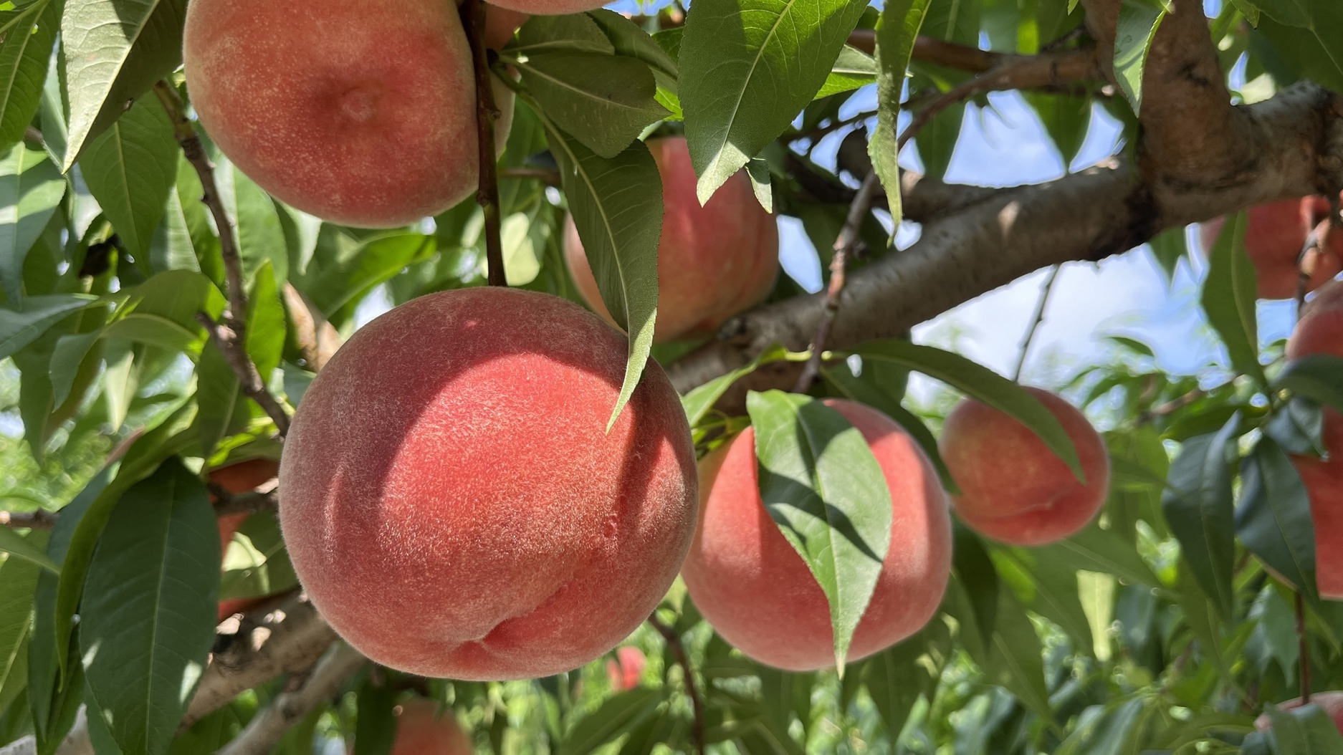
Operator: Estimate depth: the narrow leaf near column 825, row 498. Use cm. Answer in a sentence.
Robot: The narrow leaf near column 825, row 498 sits about 34.5cm away.
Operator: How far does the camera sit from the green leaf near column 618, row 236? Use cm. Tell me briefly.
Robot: Around 31.1cm.
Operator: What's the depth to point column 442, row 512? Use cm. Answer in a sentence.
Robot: Point column 442, row 512 sits about 28.1cm away.
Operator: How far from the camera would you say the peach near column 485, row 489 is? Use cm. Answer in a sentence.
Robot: It's roughly 28.3cm from the lens.
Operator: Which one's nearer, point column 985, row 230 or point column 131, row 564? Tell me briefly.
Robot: Point column 131, row 564, I think.
